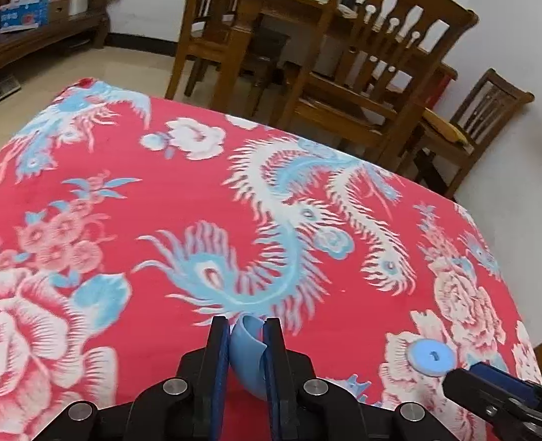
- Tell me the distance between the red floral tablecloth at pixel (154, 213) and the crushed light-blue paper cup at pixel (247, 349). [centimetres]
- They're about 12.6 centimetres apart.
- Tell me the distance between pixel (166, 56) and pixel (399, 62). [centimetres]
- They're about 196.8 centimetres apart.
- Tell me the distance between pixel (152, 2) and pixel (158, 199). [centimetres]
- They're about 244.6 centimetres apart.
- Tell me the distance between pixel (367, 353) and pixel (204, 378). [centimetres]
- They're about 13.6 centimetres apart.
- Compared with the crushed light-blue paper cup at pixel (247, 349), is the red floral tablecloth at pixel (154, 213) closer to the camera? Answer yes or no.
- No.
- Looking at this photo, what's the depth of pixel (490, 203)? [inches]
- Depth: 53.5 inches.
